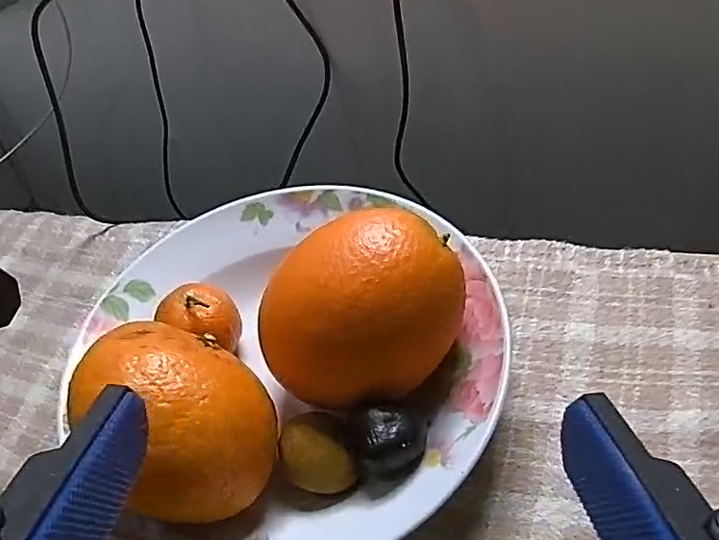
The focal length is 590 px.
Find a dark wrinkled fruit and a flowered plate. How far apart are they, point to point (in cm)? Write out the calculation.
Dark wrinkled fruit: at (384, 439), depth ≈ 17.6 cm
Flowered plate: at (288, 539), depth ≈ 16.8 cm
Gap in the image plane ≈ 4.4 cm
Depth gap = 17.6 - 16.8 = 0.8 cm
Distance = √(gap in the image plane² + depth gap²) = √(4.4² + 0.8²) = 4.5 cm
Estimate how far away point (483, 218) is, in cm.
43.8
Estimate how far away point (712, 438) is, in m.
0.178
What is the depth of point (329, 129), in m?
0.429
